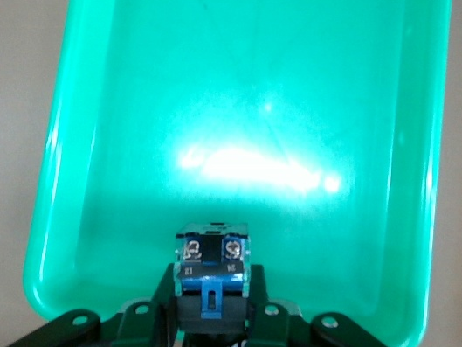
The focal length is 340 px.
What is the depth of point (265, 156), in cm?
23.9
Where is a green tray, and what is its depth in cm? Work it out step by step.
Position in the image: (259, 89)
Edges: (51, 119), (438, 154)
Size in the image = sqrt((438 - 51)^2 + (154 - 119)^2) = 389 px
Physical size: about 25.2 cm
Distance = focal length * physical size / size in the image = 340 * 25.2 / 389 = 22.0 cm
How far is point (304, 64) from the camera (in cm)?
24.4
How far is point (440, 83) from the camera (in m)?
0.220
